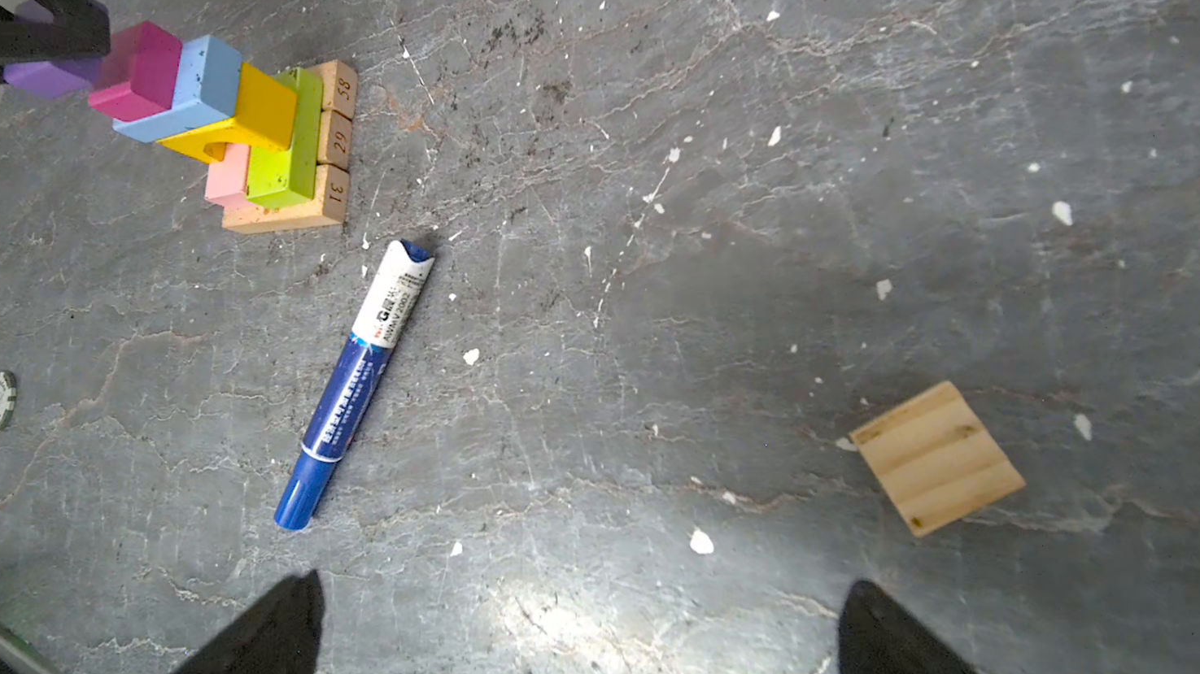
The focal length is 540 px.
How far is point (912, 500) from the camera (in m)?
0.149
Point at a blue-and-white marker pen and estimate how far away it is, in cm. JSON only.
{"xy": [409, 262], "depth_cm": 23.2}
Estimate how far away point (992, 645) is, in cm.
14.8
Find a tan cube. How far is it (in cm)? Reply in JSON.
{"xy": [940, 465], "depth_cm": 14.8}
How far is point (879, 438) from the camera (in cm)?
15.5
